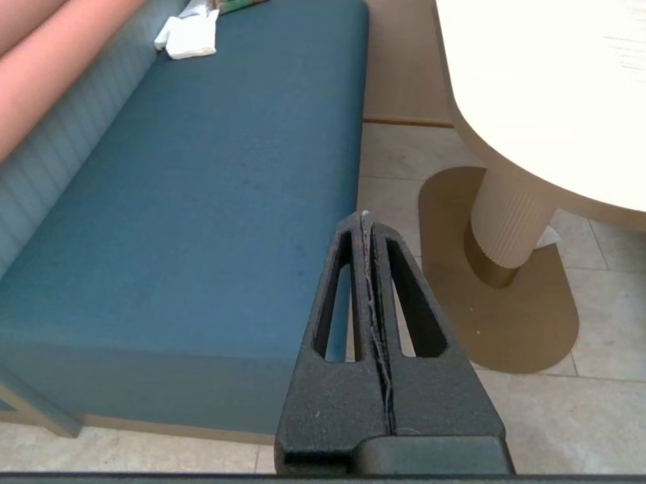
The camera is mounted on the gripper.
far object the spot at (x=585, y=365) vs the blue bench seat located at (x=194, y=202) ... the spot at (x=585, y=365)
estimated depth of the spot at (x=389, y=61) ... 155.6 cm
extra camera distance the spot at (x=577, y=244) compared to the spot at (x=315, y=155) ... 53.4 cm
